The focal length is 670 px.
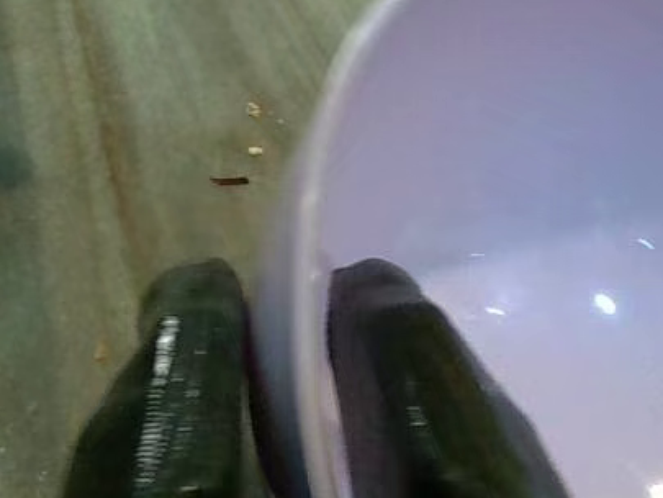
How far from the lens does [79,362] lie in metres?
0.130

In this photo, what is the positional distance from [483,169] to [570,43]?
2.9cm

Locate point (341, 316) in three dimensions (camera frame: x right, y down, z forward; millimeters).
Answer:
(1, 8, 80)

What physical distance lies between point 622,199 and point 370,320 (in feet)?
0.340

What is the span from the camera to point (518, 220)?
15.1 centimetres

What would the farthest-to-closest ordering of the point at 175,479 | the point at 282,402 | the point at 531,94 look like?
1. the point at 531,94
2. the point at 282,402
3. the point at 175,479

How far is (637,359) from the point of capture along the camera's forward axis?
0.159m

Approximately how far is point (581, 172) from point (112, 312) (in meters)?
0.107

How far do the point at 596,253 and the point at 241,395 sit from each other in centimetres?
11.7

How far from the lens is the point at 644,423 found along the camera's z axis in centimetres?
15.6

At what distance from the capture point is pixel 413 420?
0.214ft

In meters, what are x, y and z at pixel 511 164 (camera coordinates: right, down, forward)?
(0.037, -0.018, 0.143)

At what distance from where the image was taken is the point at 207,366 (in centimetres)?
6.8

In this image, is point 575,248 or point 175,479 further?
point 575,248

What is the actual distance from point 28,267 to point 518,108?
107 mm

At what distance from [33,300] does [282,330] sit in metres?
0.078

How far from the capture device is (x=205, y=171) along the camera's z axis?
17.6cm

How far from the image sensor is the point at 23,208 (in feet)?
0.483

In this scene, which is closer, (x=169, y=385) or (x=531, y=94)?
(x=169, y=385)

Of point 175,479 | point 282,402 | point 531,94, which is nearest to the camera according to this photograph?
point 175,479

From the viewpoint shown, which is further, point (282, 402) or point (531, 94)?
point (531, 94)

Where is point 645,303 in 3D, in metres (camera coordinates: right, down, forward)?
(0.073, 0.013, 0.162)

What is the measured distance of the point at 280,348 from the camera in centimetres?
8.0
